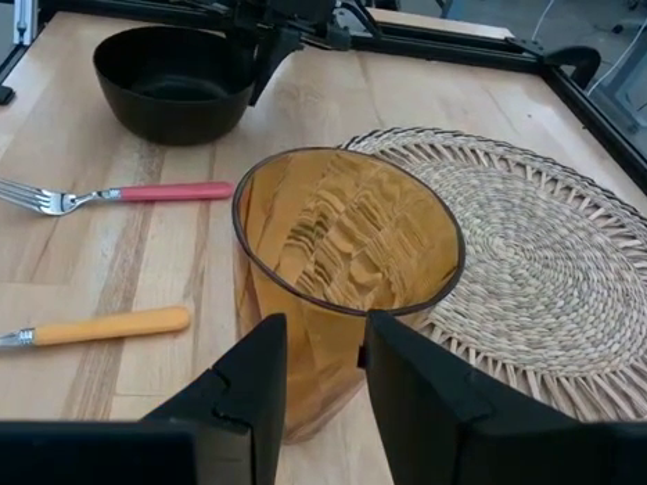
Prompt: Suppose a depth-based mist overlay is applied to the picture. Which of the pink handle or the cup would be hidden less by the mist?
Response: The cup

Prompt: A hand reaching in from which edge of the photo is less likely to knock the pink handle, left or right?
Response: Right

Prompt: If the arm is centered on the cup and needs to be centered on the pink handle, does it move right or left in the camera view?
Response: Left

Prompt: If someone said the pink handle is nearer the camera than the cup, would they be right or wrong?
Response: Wrong

